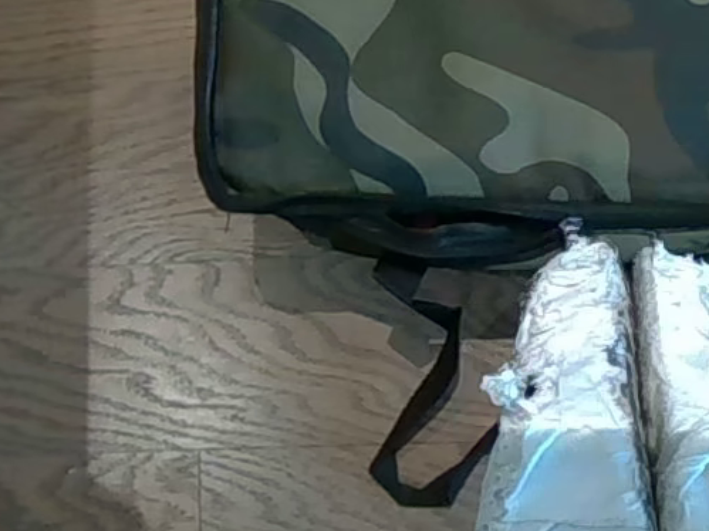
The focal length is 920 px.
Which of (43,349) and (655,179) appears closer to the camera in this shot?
(655,179)

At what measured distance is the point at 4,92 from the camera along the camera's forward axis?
28.55 inches

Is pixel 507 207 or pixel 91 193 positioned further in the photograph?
pixel 91 193

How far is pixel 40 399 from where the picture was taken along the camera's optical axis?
0.686 metres

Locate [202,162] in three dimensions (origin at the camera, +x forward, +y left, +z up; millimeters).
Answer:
(489, 72, 50)

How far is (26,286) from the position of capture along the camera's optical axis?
0.700 meters

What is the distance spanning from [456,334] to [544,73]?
8.02 inches

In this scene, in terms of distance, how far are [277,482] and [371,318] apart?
127 millimetres

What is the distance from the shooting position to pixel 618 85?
44.1 centimetres

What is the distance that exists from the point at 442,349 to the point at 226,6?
0.251m

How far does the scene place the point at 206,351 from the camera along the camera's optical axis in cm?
65.9

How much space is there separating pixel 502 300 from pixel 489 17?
0.675 feet

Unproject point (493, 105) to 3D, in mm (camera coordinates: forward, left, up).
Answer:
(453, -69, 78)

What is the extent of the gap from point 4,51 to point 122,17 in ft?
0.294

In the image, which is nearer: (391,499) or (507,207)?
(507,207)

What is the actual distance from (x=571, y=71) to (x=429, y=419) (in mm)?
261

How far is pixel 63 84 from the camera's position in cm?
71.5

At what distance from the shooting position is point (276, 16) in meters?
0.484

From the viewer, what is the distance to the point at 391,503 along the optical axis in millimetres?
611

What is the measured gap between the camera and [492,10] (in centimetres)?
45.9

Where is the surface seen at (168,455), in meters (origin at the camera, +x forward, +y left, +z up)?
(0.656, 0.123, -0.131)
